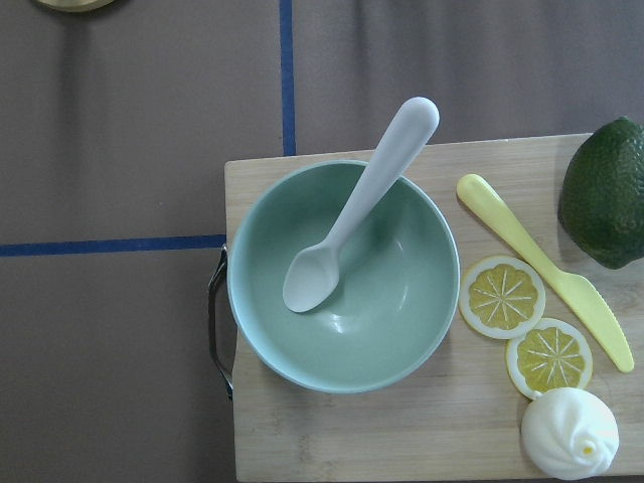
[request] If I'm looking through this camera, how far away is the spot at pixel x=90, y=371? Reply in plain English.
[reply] That's 37 cm.
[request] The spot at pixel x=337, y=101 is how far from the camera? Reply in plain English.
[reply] Roughly 37 cm from the viewpoint.
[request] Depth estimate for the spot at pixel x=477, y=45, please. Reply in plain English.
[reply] Close to 36 cm.
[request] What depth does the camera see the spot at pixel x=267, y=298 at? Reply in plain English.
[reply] 31 cm from the camera.
